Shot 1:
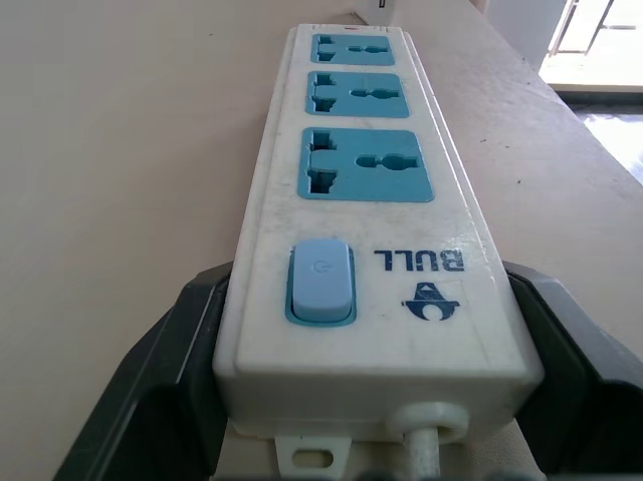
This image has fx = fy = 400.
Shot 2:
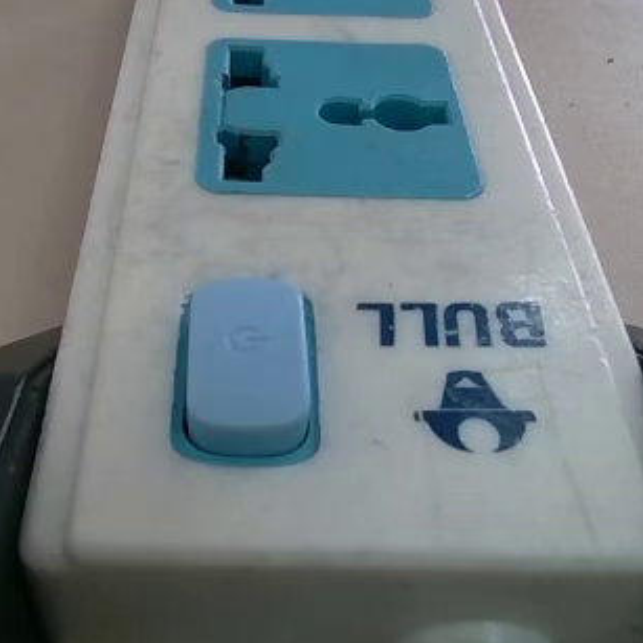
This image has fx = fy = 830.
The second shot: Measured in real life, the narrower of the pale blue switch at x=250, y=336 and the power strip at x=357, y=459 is the pale blue switch.
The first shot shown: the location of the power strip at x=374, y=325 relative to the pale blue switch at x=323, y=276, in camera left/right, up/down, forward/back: 0.9 centimeters to the right, 0.8 centimeters down and 0.4 centimeters back
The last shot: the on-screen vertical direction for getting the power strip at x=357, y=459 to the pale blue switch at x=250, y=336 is up
